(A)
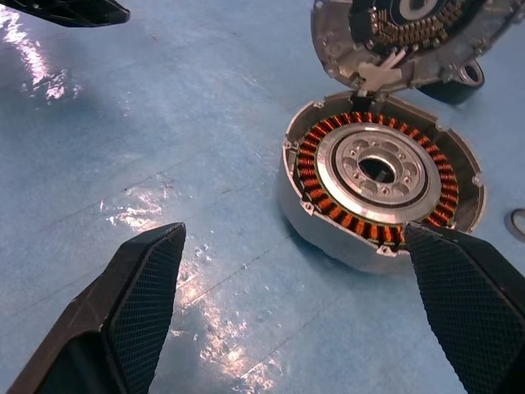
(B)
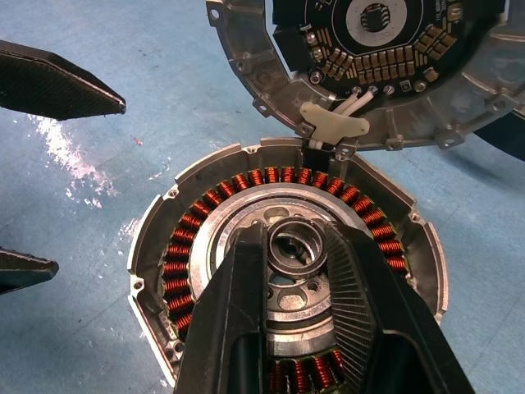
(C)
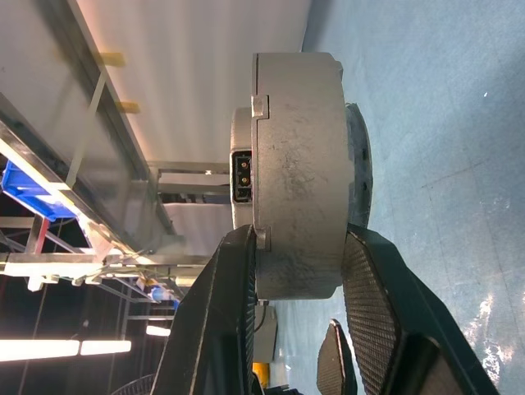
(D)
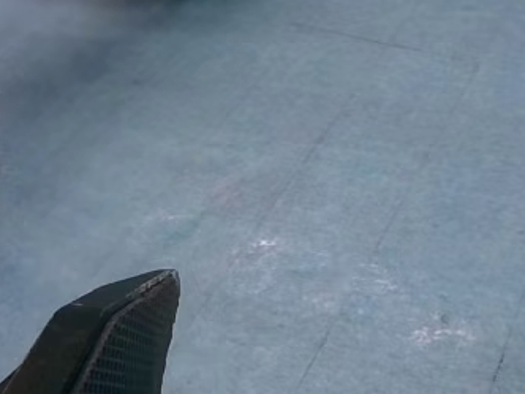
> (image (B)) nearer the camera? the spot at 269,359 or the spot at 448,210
I'd say the spot at 269,359.
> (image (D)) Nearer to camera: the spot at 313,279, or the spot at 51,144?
The spot at 313,279, it seems.
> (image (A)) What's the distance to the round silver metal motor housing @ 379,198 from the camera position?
Somewhere near 15.2 cm.
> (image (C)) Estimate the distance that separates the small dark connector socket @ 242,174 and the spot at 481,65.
About 17.5 cm, straight-line.
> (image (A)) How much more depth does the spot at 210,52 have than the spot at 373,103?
About 5.3 cm further away.
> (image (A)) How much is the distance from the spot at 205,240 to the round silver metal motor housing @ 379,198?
8.6 cm or so.
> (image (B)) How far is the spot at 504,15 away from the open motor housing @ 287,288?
The distance is about 8.9 cm.
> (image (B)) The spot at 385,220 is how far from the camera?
Depth: 12.2 cm.
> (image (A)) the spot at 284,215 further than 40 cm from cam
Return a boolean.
False
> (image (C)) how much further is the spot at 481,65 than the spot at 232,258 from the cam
About 11.2 cm.
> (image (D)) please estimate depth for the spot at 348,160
It's 18.7 cm away.
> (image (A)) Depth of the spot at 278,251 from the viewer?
The spot at 278,251 sits about 16.3 cm away.
